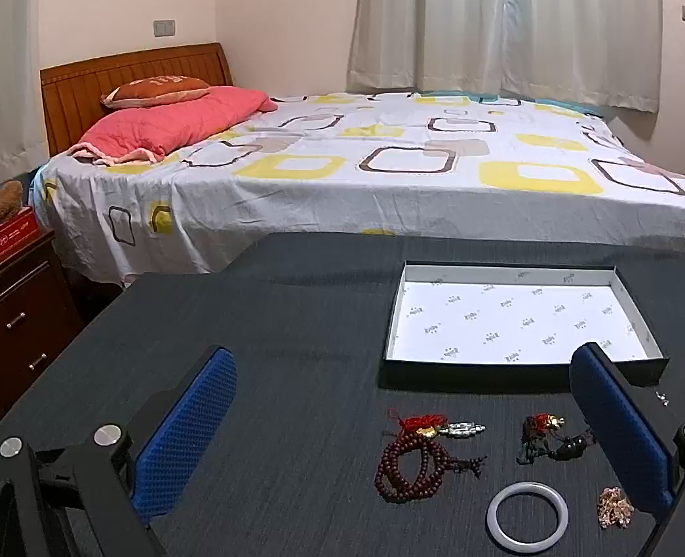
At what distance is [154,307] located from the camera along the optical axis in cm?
58.1

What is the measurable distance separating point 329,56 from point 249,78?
0.520 m

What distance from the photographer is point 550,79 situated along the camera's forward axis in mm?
1619

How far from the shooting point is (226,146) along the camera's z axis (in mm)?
1171

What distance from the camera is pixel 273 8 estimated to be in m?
1.906

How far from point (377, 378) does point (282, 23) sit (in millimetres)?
2185

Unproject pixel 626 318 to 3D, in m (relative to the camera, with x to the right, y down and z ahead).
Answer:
(0.383, 0.065, 0.453)

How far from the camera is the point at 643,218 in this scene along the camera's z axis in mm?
613

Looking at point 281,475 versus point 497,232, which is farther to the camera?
point 497,232

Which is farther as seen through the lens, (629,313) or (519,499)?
(629,313)

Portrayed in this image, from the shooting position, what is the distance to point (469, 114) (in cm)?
142.2

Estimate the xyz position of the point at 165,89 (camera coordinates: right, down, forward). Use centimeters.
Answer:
(-70.1, -68.4, 131.3)

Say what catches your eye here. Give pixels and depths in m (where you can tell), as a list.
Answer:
- empty tray [526, 317]: 0.492 m
- white bangle [526, 518]

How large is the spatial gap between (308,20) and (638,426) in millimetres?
2350

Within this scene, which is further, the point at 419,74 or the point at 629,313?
the point at 419,74

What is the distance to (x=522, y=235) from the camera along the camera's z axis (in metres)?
0.699

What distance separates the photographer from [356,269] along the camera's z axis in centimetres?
65.1

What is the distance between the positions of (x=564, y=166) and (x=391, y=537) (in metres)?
0.851
